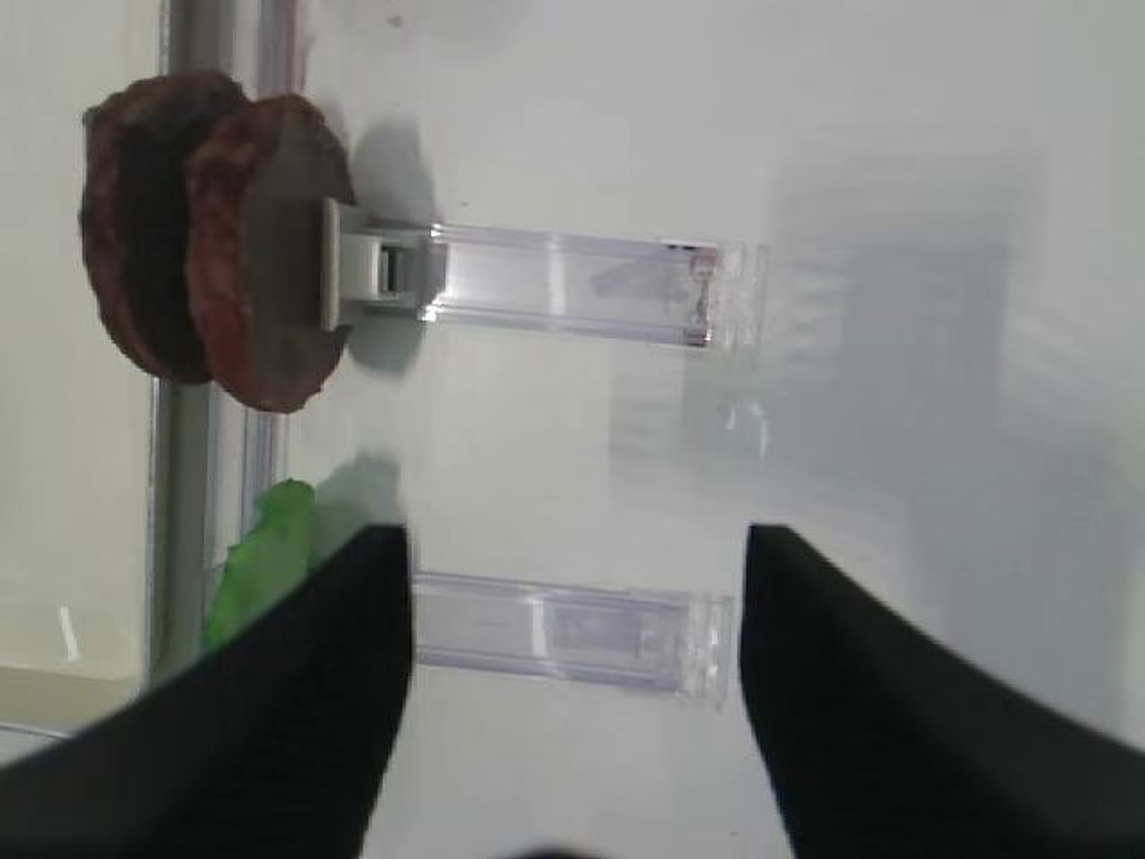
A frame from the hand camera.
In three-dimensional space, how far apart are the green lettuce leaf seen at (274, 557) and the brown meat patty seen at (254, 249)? roughly 9.2 cm
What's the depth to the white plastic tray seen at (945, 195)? roughly 28.9 cm
